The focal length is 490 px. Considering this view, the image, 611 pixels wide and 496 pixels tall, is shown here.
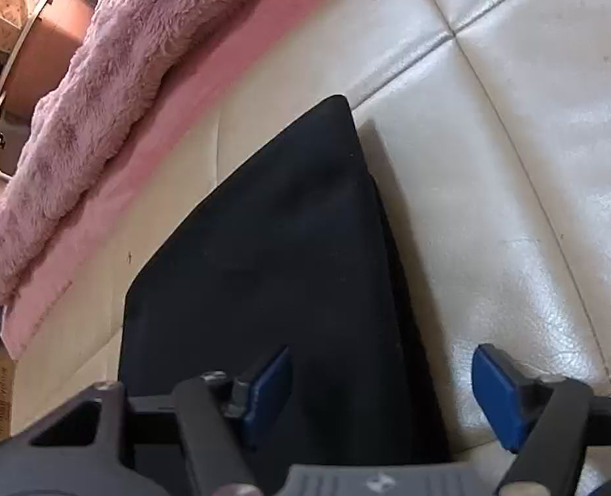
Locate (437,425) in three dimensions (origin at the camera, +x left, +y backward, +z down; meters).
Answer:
(-0.042, -0.148, 0.059)

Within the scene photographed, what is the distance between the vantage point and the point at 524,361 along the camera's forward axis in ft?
0.48

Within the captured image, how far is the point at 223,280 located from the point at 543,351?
0.488 feet

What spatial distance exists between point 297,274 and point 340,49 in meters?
0.17

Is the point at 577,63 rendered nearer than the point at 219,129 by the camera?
Yes

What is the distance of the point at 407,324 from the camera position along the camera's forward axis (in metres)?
0.17

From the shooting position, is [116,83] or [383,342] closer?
[383,342]

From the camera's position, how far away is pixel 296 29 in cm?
35.3

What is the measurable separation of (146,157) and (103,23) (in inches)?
7.08

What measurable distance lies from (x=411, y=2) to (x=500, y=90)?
105 millimetres

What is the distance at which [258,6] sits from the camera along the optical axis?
1.344ft

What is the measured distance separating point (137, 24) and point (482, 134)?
1.335 feet

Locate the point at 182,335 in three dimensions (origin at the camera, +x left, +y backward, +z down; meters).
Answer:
(0.067, -0.252, 0.046)

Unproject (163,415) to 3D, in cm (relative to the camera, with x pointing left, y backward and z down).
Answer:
(3.0, -9.2, 3.4)

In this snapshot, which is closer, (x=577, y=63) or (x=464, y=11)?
(x=577, y=63)

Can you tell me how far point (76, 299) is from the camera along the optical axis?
588 mm

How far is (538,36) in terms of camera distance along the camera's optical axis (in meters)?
0.18

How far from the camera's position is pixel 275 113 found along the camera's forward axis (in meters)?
0.32

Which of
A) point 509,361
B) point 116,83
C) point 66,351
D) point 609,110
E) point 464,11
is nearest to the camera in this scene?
point 509,361

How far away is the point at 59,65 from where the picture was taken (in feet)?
5.92

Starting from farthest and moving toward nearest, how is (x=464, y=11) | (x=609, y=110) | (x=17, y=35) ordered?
(x=17, y=35) → (x=464, y=11) → (x=609, y=110)

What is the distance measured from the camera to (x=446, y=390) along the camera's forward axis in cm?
15.7

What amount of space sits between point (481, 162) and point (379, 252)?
57 mm
